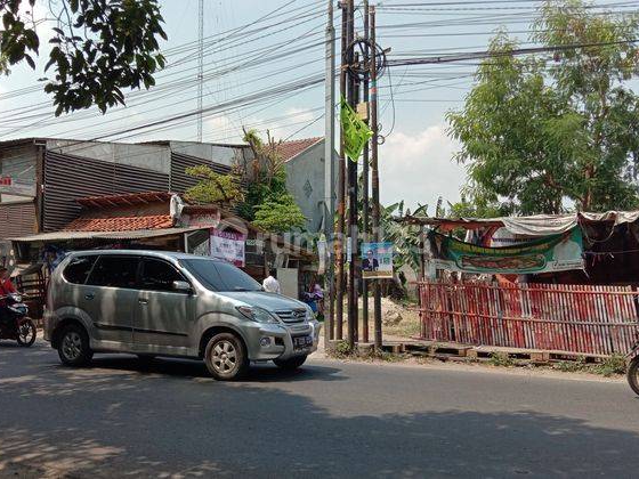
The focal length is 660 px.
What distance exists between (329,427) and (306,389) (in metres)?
2.13

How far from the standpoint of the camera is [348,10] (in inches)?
525

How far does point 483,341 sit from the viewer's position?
12.6m

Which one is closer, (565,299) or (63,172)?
(565,299)

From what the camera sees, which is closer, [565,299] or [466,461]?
[466,461]

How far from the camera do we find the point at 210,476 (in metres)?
4.98

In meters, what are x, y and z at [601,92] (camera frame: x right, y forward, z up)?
(7.84, 18.29, 4.07)

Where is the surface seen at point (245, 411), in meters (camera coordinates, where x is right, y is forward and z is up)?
(-0.80, 7.21, -1.88)

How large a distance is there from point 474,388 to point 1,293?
10.6 meters

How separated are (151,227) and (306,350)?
466 inches

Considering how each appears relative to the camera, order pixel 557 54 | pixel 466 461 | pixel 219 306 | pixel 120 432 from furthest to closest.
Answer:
pixel 557 54, pixel 219 306, pixel 120 432, pixel 466 461

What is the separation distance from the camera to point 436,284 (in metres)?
13.3

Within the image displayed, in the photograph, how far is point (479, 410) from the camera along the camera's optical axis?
745cm

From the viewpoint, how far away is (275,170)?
90.7 feet

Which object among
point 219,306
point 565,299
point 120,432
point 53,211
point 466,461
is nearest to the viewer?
point 466,461

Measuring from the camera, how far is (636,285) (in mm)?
13985

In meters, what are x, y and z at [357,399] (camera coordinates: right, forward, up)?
(0.46, 7.99, -1.94)

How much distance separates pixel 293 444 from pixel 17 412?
11.0 ft

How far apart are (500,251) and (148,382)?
25.0ft

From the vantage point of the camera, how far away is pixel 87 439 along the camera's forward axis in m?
6.06

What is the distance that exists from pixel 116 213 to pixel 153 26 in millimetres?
17254

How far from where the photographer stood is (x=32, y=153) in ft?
72.1

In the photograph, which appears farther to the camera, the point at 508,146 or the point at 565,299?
the point at 508,146
